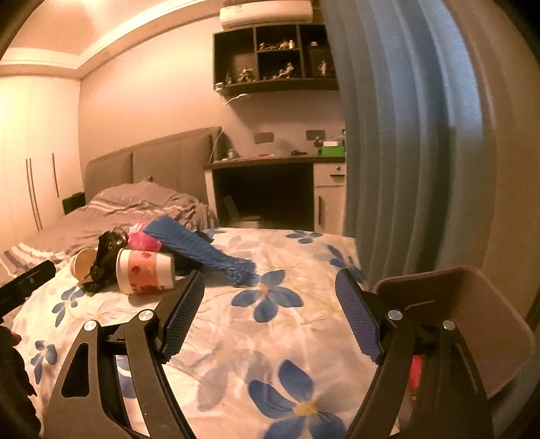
Q: Is the point at (293, 87) less than 80 centimeters away from where the picture was taken? (yes/no)
A: No
Q: The point at (210, 300) is how far from the point at (397, 221)? Answer in a sentence.
A: I'd say 65.5 centimeters.
Q: Does the point at (234, 236) fall at a range of less than 20 centimeters from the camera? (yes/no)
A: No
Q: What's the z-distance of the point at (210, 300) from the camera? Answer in a sentence.
A: The camera is 24.4 centimeters from the point at (210, 300).
